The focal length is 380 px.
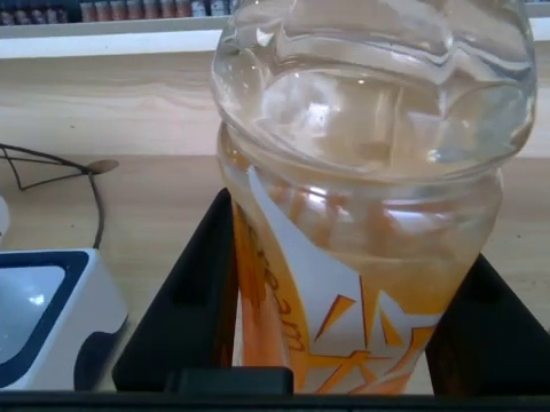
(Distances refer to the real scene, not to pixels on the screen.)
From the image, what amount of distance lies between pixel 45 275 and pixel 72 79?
0.37 metres

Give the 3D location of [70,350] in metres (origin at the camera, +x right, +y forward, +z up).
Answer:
(-0.118, 0.224, -0.084)

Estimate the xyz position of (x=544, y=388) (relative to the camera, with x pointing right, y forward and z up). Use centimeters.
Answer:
(4.6, 6.2, -3.1)

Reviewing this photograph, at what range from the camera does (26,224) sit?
1.430ft

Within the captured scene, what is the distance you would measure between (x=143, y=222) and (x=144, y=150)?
0.18 metres

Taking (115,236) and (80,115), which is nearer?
(115,236)

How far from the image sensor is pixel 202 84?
1.601 ft

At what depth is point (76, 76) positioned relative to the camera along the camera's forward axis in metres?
0.52

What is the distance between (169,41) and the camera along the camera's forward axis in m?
0.37

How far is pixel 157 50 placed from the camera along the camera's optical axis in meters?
0.38

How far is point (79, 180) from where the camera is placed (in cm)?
52.1

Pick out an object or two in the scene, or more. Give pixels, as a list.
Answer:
- bottle (375, 229)

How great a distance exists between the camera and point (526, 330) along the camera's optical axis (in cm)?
7.1

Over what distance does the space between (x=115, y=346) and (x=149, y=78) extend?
0.35 metres

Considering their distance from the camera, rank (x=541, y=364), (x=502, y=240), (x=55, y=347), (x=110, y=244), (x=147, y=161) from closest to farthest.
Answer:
(x=541, y=364), (x=55, y=347), (x=502, y=240), (x=110, y=244), (x=147, y=161)

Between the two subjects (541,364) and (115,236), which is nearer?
(541,364)

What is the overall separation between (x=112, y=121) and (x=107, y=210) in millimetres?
160

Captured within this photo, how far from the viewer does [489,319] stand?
0.07m
